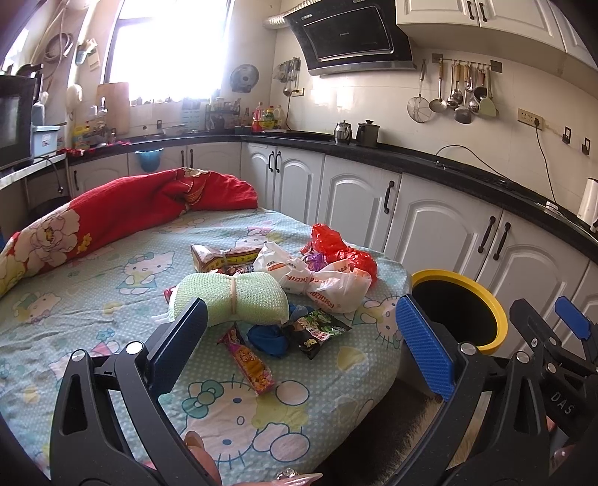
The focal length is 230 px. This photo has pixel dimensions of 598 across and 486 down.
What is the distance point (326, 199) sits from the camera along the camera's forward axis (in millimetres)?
1067

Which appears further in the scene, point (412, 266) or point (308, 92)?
point (308, 92)

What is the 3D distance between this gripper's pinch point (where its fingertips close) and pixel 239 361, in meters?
0.129

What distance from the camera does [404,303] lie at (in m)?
0.102

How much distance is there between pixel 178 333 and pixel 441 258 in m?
0.824

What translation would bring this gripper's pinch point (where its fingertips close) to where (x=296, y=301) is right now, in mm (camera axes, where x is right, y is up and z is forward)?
(-2, -53, 178)

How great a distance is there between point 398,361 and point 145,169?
1487 mm

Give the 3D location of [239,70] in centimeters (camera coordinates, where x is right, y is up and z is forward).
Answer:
(-54.9, 156.3, 168.7)

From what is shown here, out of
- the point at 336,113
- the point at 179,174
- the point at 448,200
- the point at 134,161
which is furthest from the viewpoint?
the point at 336,113

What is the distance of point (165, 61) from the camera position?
1.278m

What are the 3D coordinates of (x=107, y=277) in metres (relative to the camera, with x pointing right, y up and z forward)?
(-0.320, -0.065, 0.282)

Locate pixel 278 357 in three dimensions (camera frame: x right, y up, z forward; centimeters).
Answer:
(-2.1, -12.7, 22.2)

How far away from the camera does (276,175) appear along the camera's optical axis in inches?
52.38

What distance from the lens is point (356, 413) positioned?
0.179m

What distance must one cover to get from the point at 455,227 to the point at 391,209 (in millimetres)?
261

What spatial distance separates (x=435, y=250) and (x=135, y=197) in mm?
904

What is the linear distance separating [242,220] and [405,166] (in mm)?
574

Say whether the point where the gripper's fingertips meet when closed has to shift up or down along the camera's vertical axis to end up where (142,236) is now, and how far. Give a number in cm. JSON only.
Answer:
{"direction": "up", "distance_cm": 3.8}

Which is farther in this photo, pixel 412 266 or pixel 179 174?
pixel 412 266

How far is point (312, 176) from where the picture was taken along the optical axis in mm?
1101

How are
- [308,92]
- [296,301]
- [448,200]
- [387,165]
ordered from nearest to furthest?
[296,301], [448,200], [387,165], [308,92]

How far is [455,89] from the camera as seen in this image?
2.697 feet

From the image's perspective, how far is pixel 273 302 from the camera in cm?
23.0

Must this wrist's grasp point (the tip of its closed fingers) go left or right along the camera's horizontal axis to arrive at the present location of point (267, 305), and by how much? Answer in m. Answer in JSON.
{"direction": "left", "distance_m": 0.031}

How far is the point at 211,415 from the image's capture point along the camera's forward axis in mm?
150

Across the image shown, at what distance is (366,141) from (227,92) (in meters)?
1.393

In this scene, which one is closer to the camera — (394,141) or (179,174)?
(179,174)
